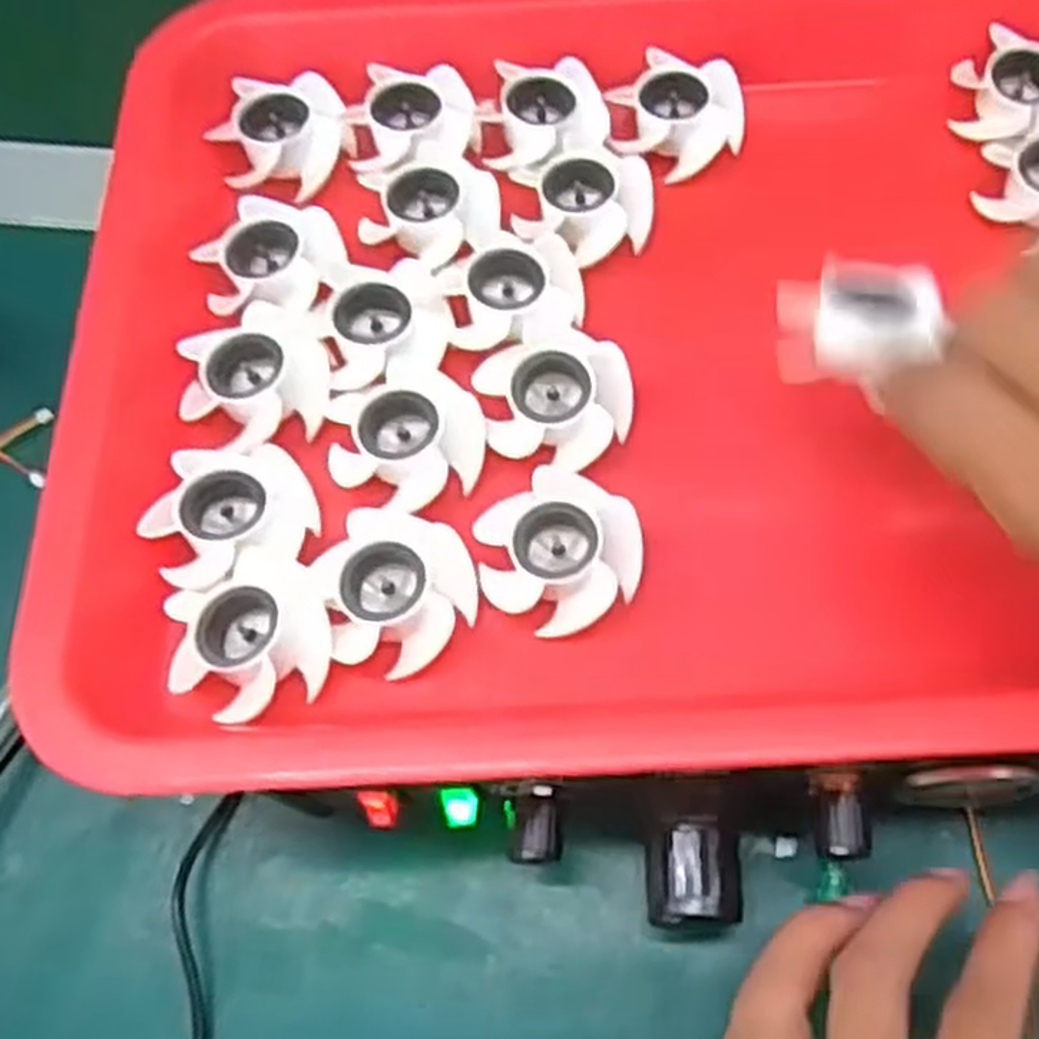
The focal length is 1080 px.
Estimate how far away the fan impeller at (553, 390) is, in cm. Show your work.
Edge pixels: (472, 387), (634, 387)
Actual span ≈ 4.7 cm
Apparent span = 634 − 472 = 162 px
Depth = focal length × actual span ÷ apparent span = 1080 × 4.7 ÷ 162 = 31.3 cm
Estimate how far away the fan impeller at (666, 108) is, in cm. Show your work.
Edge pixels: (605, 100), (744, 100)
Actual span ≈ 4.6 cm
Apparent span = 744 − 605 = 139 px
Depth = focal length × actual span ÷ apparent span = 1080 × 4.6 ÷ 139 = 35.7 cm
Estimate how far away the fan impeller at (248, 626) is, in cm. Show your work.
Edge pixels: (248, 549), (248, 722)
Actual span ≈ 4.6 cm
Apparent span = 722 − 549 = 173 px
Depth = focal length × actual span ÷ apparent span = 1080 × 4.6 ÷ 173 = 28.7 cm
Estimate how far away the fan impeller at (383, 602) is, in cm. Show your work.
Edge pixels: (393, 510), (393, 681)
Actual span ≈ 4.6 cm
Apparent span = 681 − 510 = 171 px
Depth = focal length × actual span ÷ apparent span = 1080 × 4.6 ÷ 171 = 29.1 cm
